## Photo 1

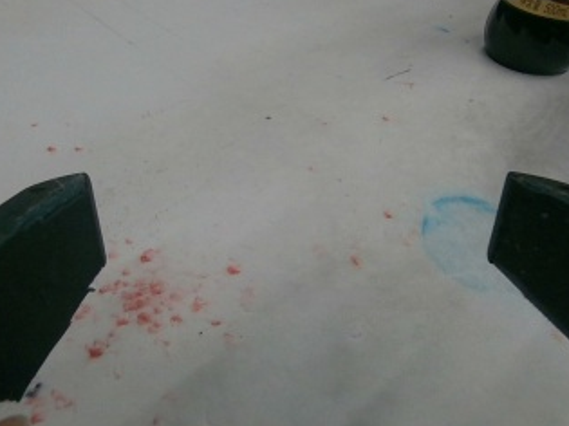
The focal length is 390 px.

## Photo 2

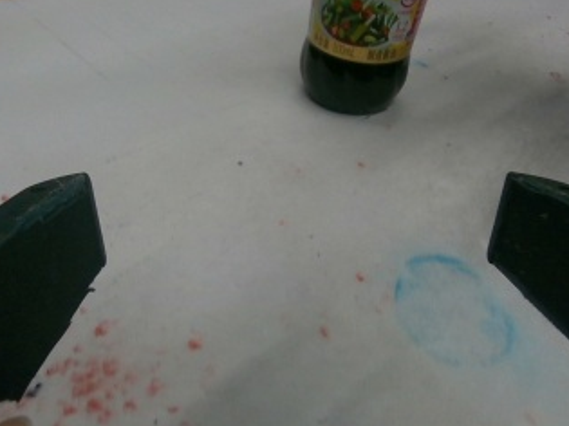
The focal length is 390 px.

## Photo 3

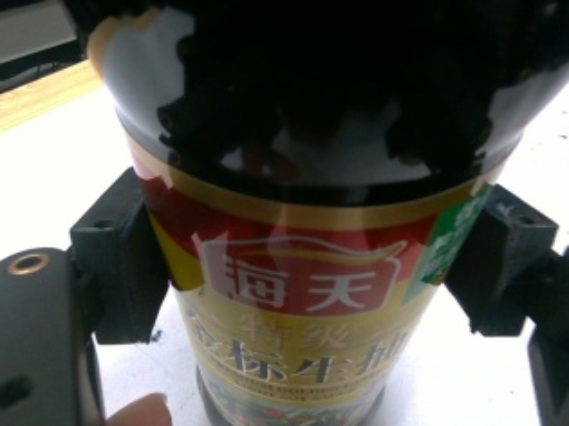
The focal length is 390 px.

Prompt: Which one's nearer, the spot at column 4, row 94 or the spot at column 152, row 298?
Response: Of the two, the spot at column 4, row 94 and the spot at column 152, row 298, the one nearest the camera is the spot at column 152, row 298.

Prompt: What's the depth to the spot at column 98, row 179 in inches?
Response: The estimated depth of the spot at column 98, row 179 from the camera is 9.4 inches.

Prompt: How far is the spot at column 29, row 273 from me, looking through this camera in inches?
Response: The z-distance from the camera to the spot at column 29, row 273 is 2.6 inches.

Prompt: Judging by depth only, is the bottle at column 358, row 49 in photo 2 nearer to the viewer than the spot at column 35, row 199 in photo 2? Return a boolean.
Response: false

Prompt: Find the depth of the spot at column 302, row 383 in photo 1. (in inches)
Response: The range from the camera to the spot at column 302, row 383 in photo 1 is 4.6 inches.

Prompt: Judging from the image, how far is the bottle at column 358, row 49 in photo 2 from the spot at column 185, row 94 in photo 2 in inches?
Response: The bottle at column 358, row 49 in photo 2 and the spot at column 185, row 94 in photo 2 are 4.2 inches apart.

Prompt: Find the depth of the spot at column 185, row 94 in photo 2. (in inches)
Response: In camera coordinates, the spot at column 185, row 94 in photo 2 has a depth of 9.4 inches.

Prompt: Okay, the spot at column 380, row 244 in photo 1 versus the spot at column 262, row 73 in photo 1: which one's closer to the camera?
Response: Depth-wise, of the spot at column 380, row 244 in photo 1 and the spot at column 262, row 73 in photo 1, the nearer is the spot at column 380, row 244 in photo 1.

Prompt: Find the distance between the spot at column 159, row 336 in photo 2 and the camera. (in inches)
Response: From where the picture was taken, the spot at column 159, row 336 in photo 2 is about 5.3 inches away.

